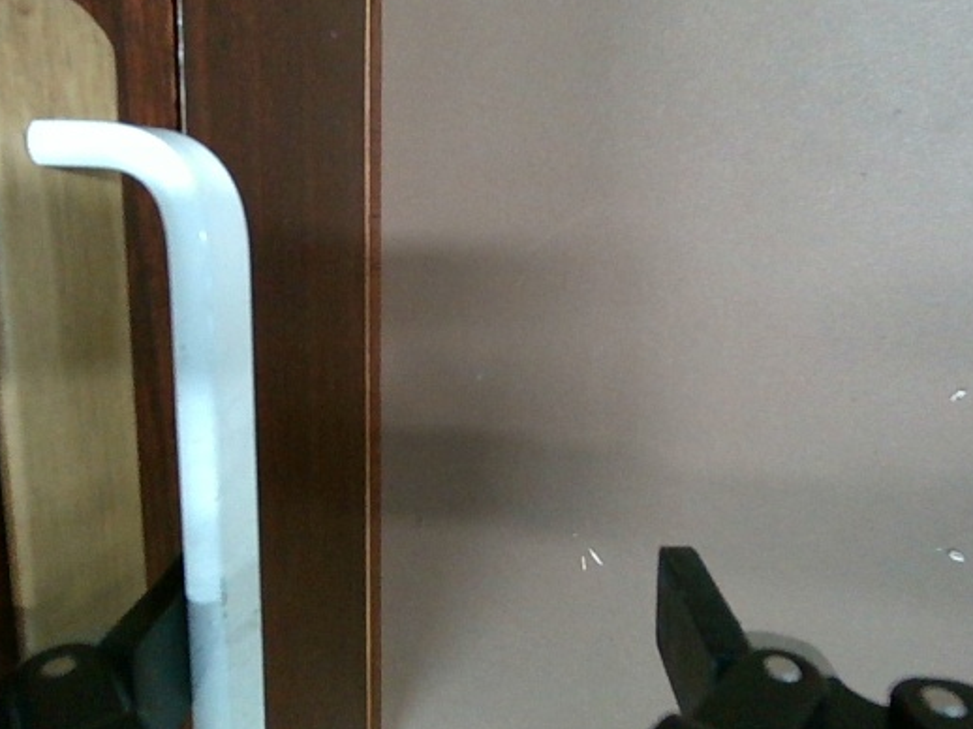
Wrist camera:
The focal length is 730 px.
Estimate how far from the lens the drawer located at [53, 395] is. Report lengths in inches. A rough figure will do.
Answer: 5
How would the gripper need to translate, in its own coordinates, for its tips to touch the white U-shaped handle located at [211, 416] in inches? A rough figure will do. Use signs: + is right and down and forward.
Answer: -1, -2, -2
